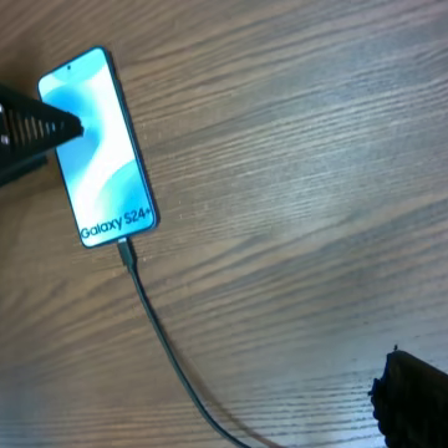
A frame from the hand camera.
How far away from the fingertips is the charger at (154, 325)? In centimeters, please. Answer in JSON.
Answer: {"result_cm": 25.0}
